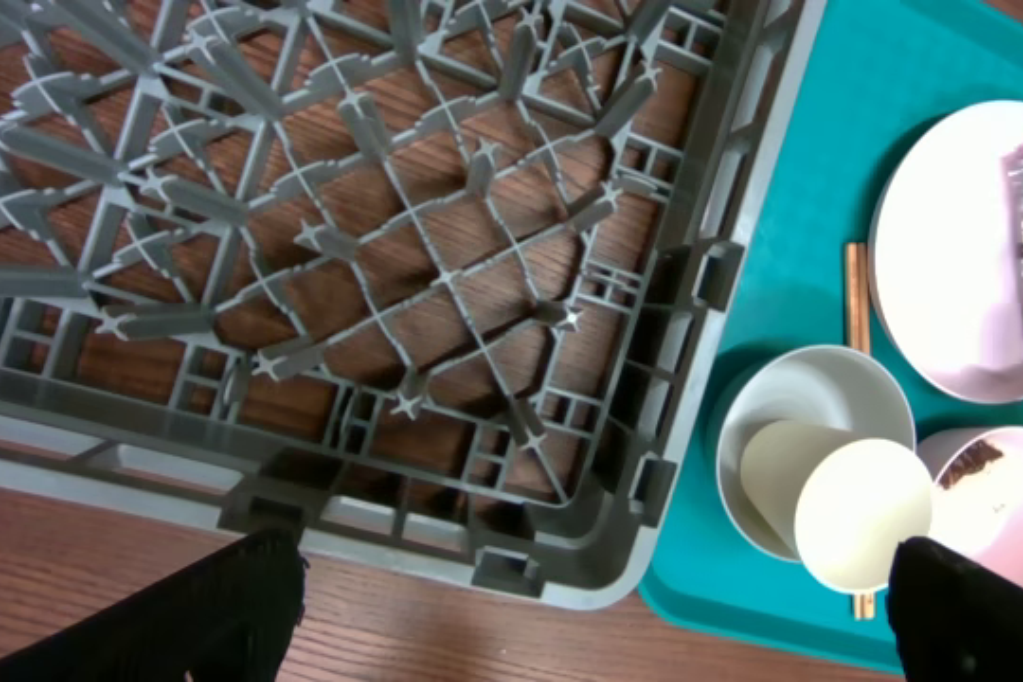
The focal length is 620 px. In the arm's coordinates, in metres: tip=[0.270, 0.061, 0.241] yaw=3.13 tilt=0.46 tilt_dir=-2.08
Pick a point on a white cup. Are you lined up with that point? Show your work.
White cup: at (834, 484)
Spot straight below the gripper: (494, 380)
Gap right in the image: about 0.153 m
Gap up in the image: about -0.043 m
Image right, in the arm's axes = (cos(yaw), sin(yaw)) = (cos(3.13), sin(3.13)) = (-1.000, 0.012)
Image up, in the arm's axes = (-sin(yaw), cos(yaw)) = (-0.012, -1.000)
Move = gap right * image right + gap up * image up = 0.153 * (-1.000, 0.012) + (-0.043) * (-0.012, -1.000) = (-0.152, 0.045) m
Target = tip + move = (0.270, 0.061) + (-0.152, 0.045) = (0.118, 0.106) m
Distance to move = sqrt((-0.152)^2 + 0.045^2) = 0.159 m
Lined up (within 0.02 m)? 0.159 >= 0.02, so no
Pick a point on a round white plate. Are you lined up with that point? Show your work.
Round white plate: at (944, 268)
Spot straight below the gripper: (494, 380)
Gap right in the image: about 0.280 m
Gap up in the image: about 0.065 m
Image right, in the arm's axes = (cos(yaw), sin(yaw)) = (cos(3.13), sin(3.13)) = (-1.000, 0.012)
Image up, in the arm's axes = (-sin(yaw), cos(yaw)) = (-0.012, -1.000)
Move = gap right * image right + gap up * image up = 0.280 * (-1.000, 0.012) + 0.065 * (-0.012, -1.000) = (-0.281, -0.062) m
Target = tip + move = (0.270, 0.061) + (-0.281, -0.062) = (-0.011, -0.001) m
Distance to move = sqrt((-0.281)^2 + (-0.062)^2) = 0.288 m
Lined up (within 0.02 m)? 0.288 >= 0.02, so no
